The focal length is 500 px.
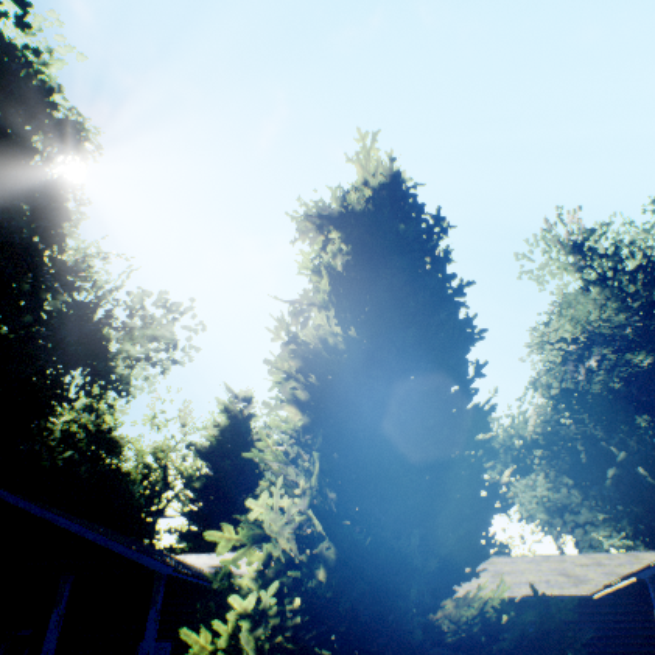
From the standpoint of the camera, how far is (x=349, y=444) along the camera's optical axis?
8.35m

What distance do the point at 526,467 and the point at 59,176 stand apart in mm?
36139

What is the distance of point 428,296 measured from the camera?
9.83m

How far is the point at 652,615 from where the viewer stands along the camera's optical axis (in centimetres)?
1532

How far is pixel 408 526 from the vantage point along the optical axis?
301 inches

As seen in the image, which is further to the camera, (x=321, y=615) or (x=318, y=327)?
(x=318, y=327)

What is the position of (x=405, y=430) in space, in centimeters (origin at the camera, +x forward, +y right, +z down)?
(760, 124, 163)

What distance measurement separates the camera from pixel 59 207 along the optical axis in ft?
117

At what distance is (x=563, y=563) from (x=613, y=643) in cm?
428

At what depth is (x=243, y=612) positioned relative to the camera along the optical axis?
5857mm

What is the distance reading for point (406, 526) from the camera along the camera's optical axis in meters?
7.64

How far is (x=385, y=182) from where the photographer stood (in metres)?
11.6

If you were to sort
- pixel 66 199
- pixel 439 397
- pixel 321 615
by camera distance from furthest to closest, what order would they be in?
pixel 66 199 > pixel 439 397 > pixel 321 615

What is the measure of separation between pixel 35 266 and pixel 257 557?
62.0ft

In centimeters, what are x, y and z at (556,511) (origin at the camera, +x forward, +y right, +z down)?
(3505, 1701, 1369)

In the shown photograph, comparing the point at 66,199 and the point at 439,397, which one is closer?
the point at 439,397

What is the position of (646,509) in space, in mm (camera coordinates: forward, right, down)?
(26217, 17885, 10242)

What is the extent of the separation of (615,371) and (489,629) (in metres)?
24.4

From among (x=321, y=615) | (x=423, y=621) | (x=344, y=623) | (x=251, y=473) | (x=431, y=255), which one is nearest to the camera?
(x=344, y=623)

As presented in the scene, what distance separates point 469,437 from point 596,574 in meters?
13.9

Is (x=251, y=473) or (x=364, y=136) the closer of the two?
(x=364, y=136)

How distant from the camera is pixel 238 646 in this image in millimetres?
6851

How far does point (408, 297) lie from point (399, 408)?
2.56m
